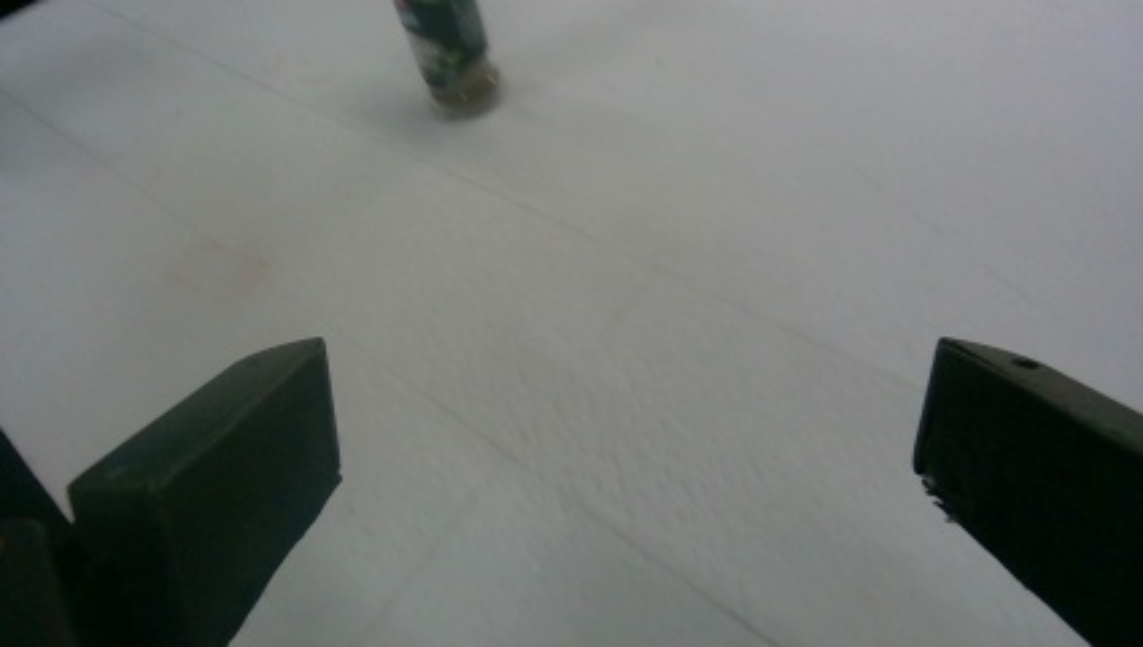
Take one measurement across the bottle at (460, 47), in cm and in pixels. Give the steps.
Physical size ≈ 3.4 cm
Endpoints: (418, 62), (487, 39)
Size in pixels = √((487 − 418)² + (62 − 39)²) = 73 px
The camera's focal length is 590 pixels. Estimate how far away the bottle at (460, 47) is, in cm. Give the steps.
Distance = focal length × physical size ÷ size in pixels = 590 × 3.4 ÷ 73 = 27.5 cm
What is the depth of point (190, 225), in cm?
28.5
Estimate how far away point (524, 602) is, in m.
0.172
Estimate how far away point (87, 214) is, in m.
0.302
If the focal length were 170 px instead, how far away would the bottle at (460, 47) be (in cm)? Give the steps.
Distance = focal length × physical size ÷ size in pixels = 170 × 3.4 ÷ 73 = 7.9 cm
